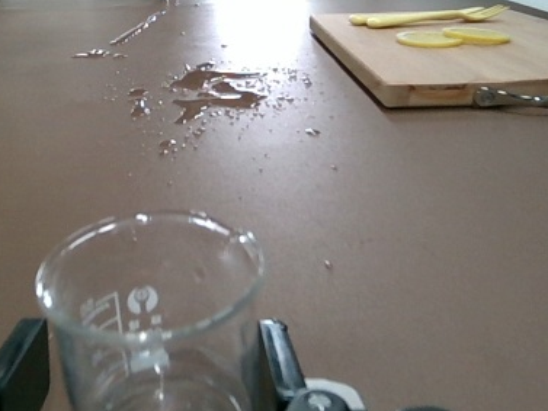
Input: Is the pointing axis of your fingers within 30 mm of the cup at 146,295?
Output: yes
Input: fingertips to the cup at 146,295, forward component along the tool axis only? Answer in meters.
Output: That'd be 0.014 m.
